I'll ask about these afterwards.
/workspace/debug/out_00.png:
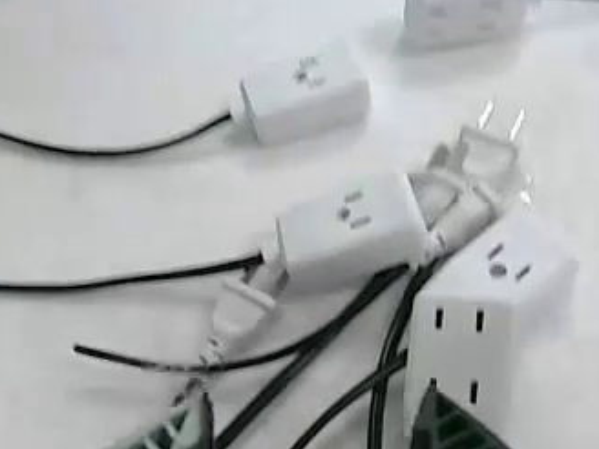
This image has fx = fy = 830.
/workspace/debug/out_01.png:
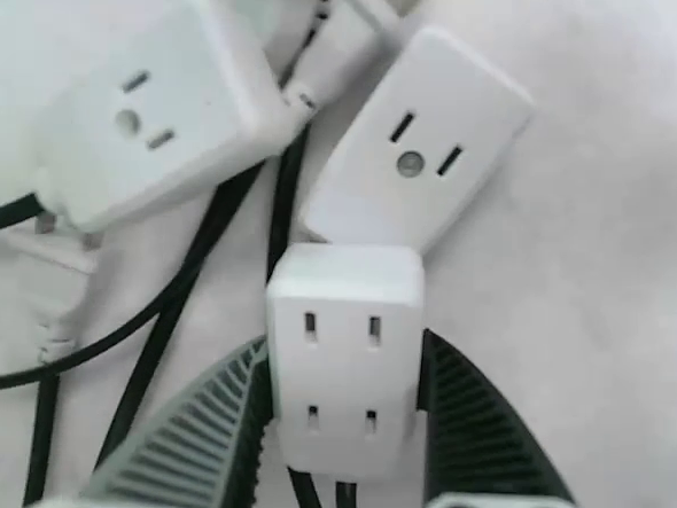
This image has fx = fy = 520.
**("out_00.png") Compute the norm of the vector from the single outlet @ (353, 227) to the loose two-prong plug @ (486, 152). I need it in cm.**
5.6

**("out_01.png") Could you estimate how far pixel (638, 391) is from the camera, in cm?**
12.6

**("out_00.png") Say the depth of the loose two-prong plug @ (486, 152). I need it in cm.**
29.8

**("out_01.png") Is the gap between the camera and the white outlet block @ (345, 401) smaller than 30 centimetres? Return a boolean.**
true

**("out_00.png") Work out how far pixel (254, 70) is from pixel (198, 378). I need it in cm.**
12.4

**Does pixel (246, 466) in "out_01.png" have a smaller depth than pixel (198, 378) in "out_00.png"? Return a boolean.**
true

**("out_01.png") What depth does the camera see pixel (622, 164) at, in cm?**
11.1

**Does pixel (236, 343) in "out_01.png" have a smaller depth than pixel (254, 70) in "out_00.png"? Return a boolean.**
true

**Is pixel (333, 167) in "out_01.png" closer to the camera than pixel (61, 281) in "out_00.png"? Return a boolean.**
true

